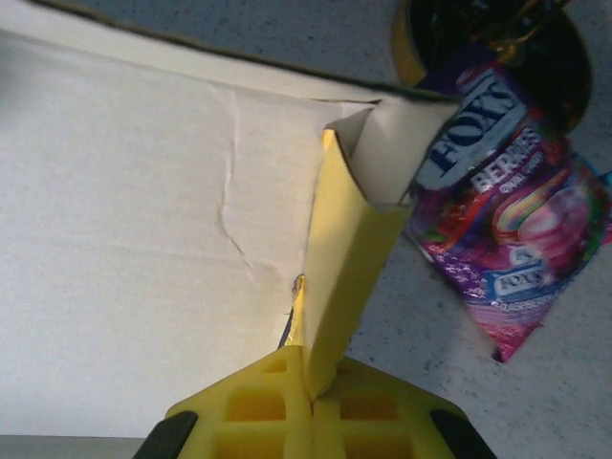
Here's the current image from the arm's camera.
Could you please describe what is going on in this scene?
A yellow gripper is holding the edge of an open cardboard piece with a pale inside and a yellow flap. To the right, a colorful Fox's Berries packet lies on a speckled surface. Part of a dark, round object with a golden rim is visible in the upper right corner.
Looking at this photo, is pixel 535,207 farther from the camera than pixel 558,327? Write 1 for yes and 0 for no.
0
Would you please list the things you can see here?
I can see a yellow gripper, a pale cardboard piece with a yellow flap, a Fox's Berries packet, and a dark round object with a golden rim.
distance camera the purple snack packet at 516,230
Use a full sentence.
The purple snack packet at 516,230 has a depth from the camera of 20.6 cm.
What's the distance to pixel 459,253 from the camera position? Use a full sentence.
The depth of pixel 459,253 is 21.2 cm.
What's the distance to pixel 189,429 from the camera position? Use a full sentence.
The distance from the camera to pixel 189,429 is 5.9 cm.
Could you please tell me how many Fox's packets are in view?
There is one Fox's packet in view.
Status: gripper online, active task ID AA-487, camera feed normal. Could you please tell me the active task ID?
AA-487
